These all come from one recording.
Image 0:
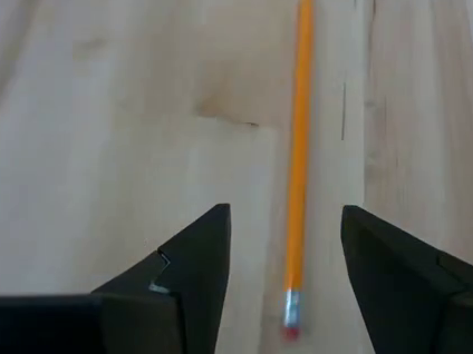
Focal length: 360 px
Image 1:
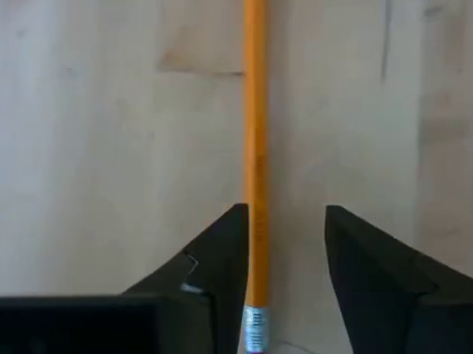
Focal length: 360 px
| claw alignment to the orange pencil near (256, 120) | left by 0.4 in; up by 0.9 in |
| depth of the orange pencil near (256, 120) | 5.1 in |
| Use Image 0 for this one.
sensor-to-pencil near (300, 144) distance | 7.5 in |
